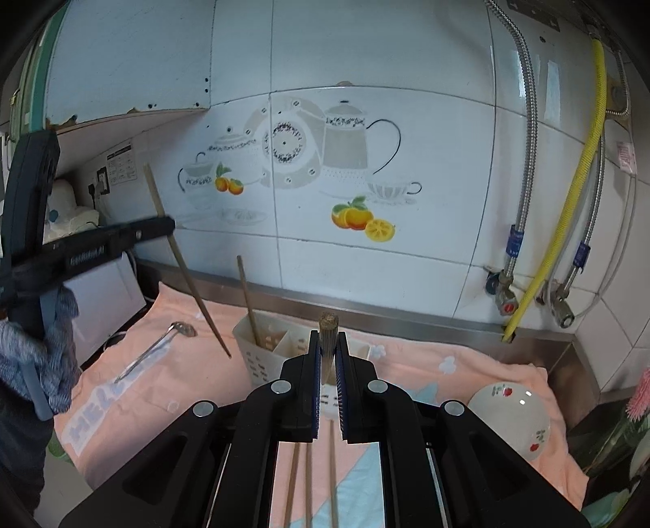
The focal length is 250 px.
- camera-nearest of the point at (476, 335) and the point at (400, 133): The point at (400, 133)
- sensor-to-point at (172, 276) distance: 22 inches
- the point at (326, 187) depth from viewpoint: 14 inches
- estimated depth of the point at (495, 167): 10 inches
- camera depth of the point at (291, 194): 15 inches
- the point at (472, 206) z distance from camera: 12 inches
